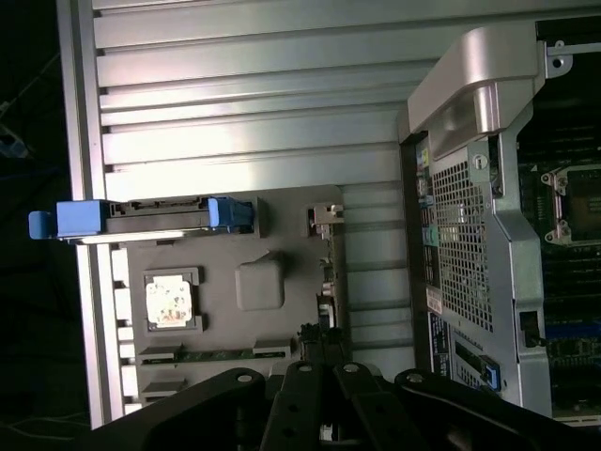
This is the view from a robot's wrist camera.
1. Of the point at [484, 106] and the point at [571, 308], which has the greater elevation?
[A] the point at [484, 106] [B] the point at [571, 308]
A
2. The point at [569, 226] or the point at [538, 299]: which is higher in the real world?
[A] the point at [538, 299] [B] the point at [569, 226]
A
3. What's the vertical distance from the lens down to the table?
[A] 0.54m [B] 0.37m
B
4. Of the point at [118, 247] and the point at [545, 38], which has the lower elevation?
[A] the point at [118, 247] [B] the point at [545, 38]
A
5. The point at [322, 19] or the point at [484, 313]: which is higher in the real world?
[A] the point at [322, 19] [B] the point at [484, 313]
B
